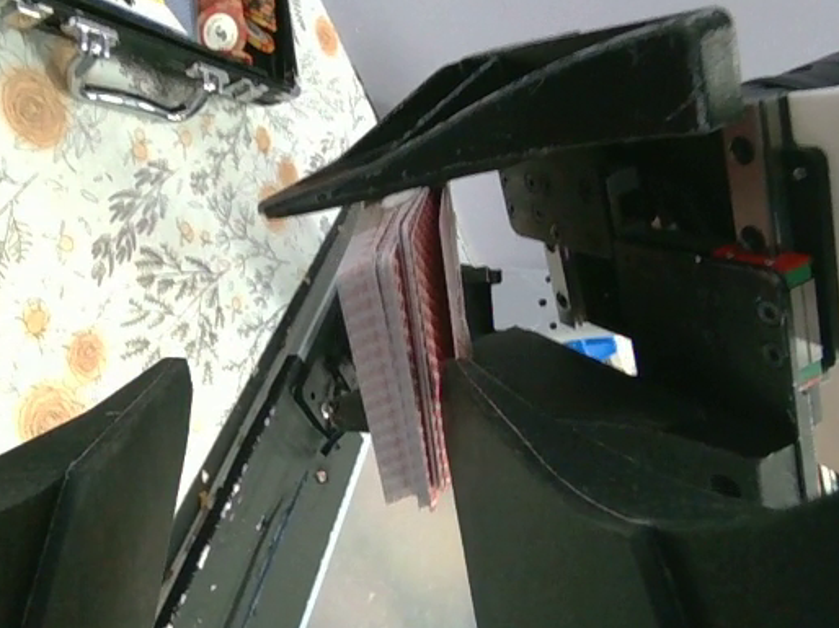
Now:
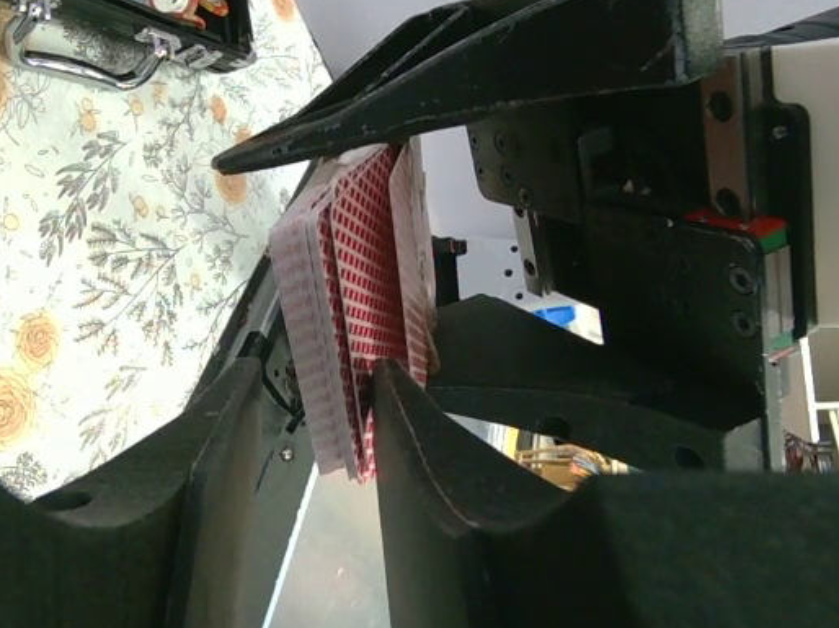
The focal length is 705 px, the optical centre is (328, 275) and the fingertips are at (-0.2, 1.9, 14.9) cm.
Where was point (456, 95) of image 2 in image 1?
[490, 143]
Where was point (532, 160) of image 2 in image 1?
[562, 198]
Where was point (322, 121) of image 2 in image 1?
[364, 168]
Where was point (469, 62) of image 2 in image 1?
[502, 113]
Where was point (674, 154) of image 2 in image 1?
[700, 191]
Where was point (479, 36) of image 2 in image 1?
[511, 88]
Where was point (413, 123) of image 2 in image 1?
[451, 168]
